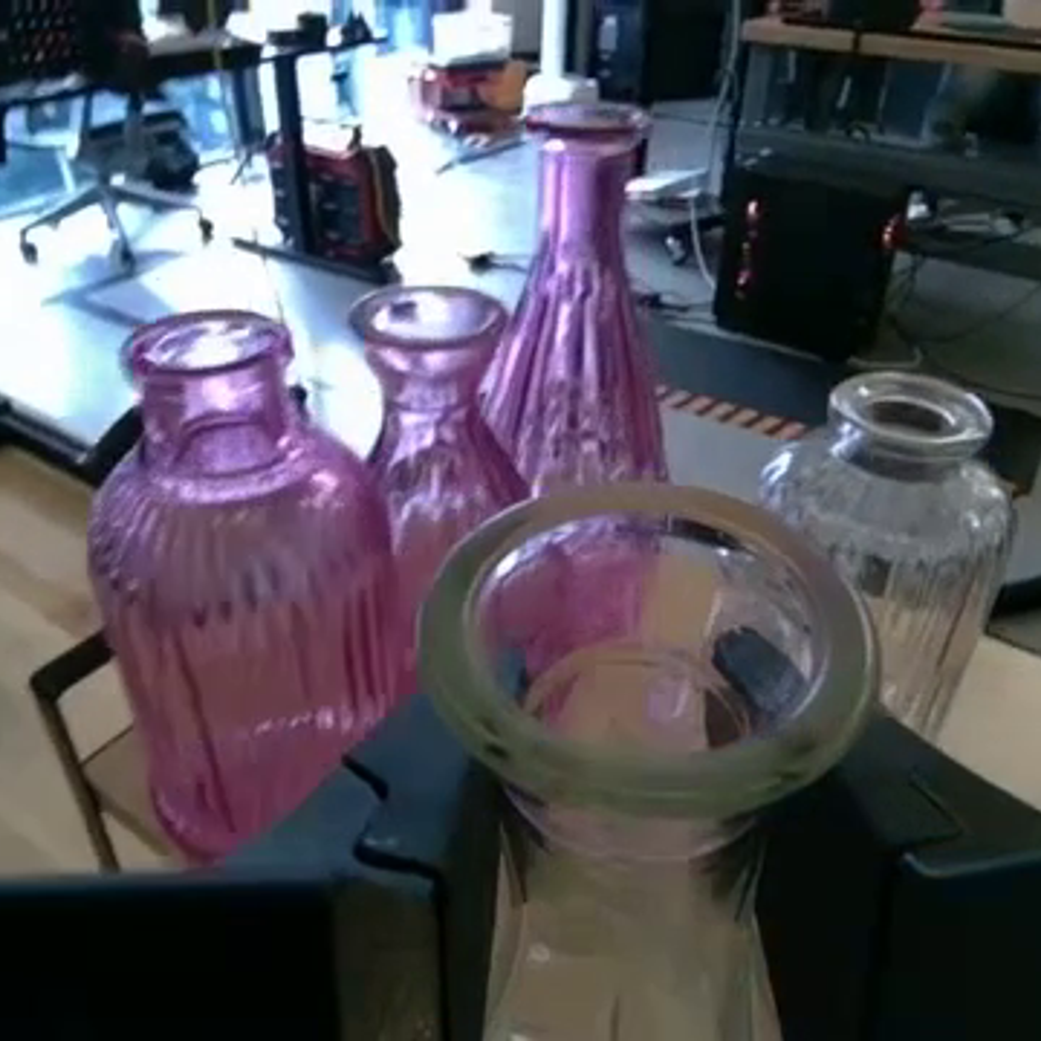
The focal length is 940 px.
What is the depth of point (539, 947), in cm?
9.3
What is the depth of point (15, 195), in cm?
352.3
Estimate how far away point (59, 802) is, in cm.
41.6
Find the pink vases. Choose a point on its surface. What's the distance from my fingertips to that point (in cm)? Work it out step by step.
Where the fingertips would meet: at (613, 680), depth ≈ 10.9 cm
Pink vases: at (238, 565), depth ≈ 17.1 cm
Ahead = object depth - fingertip depth = 17.1 - 10.9 = 6.2 cm
Right of the fingertips ≈ -6.2 cm
Down from the fingertips ≈ -1.0 cm
Straight-line distance = √(ahead² + right² + down²) = √(6.2² + (-6.2)² + (-1.0)²) = 8.8 cm
